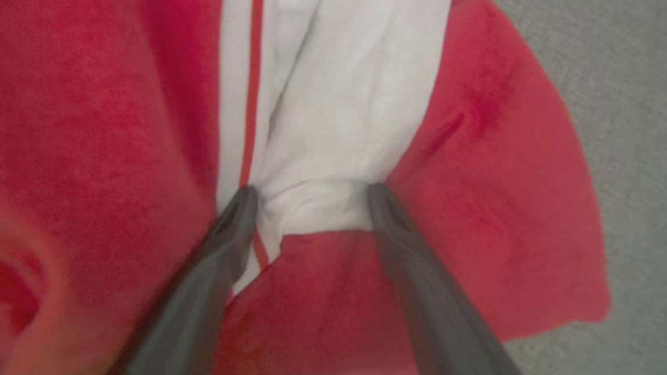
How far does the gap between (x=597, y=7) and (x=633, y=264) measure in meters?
0.10

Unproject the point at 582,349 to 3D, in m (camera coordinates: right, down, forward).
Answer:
(0.102, 0.067, 0.114)

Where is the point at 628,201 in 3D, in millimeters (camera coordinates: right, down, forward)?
(117, 6, 109)

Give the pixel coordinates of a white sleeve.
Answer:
(340,89)

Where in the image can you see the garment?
[497, 164]

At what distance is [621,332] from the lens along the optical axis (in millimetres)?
115

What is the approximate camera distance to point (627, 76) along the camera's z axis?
0.11 metres

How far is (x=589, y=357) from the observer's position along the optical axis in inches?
4.53

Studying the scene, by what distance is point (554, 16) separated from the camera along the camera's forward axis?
102mm

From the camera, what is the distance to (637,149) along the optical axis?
10.8 cm

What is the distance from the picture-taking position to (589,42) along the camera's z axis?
0.340 feet

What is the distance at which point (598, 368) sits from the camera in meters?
0.12

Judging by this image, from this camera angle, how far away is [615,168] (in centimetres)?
10.8
